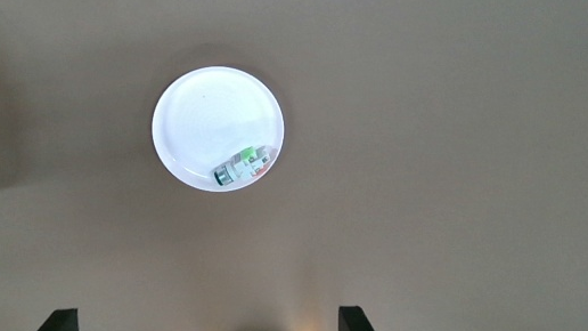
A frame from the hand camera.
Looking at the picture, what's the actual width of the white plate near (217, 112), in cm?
18.4 cm
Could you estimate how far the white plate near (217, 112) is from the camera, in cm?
62.4 cm
